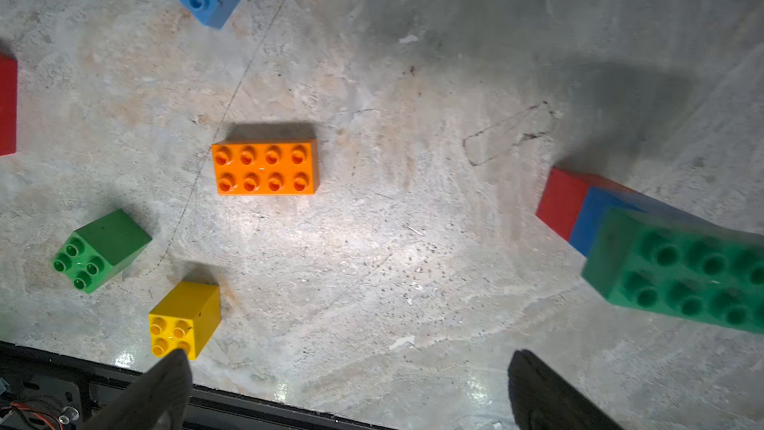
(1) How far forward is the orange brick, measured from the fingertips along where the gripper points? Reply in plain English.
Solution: 12.2 centimetres along the approach axis.
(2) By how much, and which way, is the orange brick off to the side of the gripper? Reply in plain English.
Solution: I'd say 5.2 centimetres to the left.
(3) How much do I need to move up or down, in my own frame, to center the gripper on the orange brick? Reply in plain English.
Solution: It's 0.9 centimetres up.
